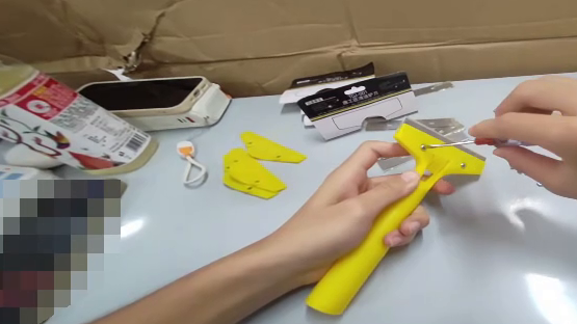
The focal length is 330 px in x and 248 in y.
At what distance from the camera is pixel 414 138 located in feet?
0.804

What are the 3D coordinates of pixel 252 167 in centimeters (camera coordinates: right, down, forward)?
(-3.1, 0.7, 39.6)

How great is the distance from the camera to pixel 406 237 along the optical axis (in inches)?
9.18

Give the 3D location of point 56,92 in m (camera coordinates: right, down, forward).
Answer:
(-0.176, -0.079, 0.411)

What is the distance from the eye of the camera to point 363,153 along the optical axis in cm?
26.3

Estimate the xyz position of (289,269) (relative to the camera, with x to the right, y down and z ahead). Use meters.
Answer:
(0.001, 0.089, 0.231)

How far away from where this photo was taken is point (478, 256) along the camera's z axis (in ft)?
0.732

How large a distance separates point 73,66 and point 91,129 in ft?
0.592

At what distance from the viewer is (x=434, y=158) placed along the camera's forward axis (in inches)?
9.87

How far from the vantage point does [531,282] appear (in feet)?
0.632

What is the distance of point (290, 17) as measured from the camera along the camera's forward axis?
41.0 centimetres

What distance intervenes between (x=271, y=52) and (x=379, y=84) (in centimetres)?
16.8

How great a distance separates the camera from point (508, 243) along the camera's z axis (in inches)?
8.61

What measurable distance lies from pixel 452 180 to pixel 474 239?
7.6 cm

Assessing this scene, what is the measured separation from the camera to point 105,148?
436mm
